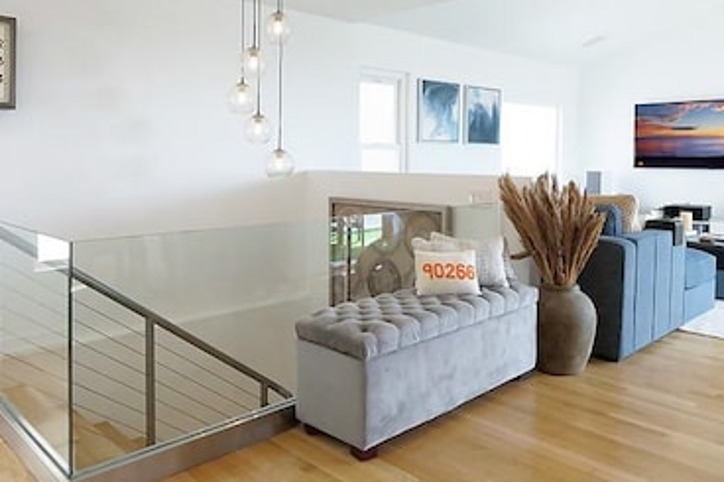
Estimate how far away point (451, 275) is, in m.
3.256
